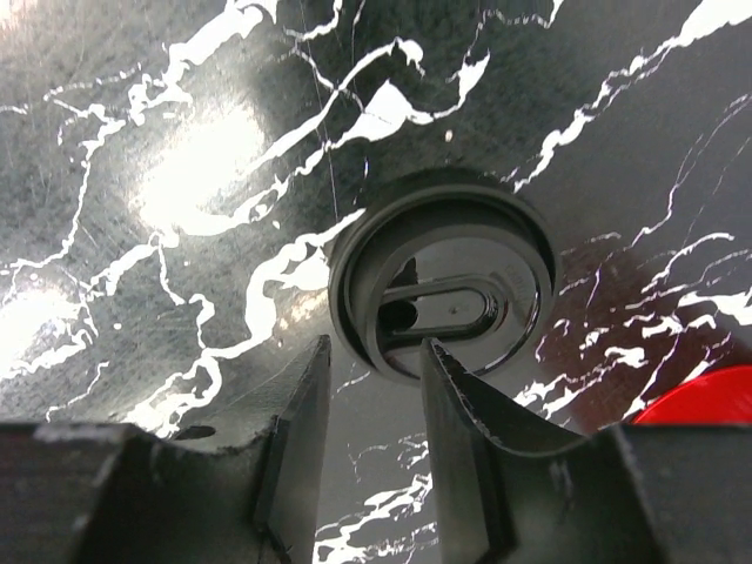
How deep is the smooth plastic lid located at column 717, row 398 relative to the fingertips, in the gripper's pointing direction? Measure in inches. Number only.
0.7
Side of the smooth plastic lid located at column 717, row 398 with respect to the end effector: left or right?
right
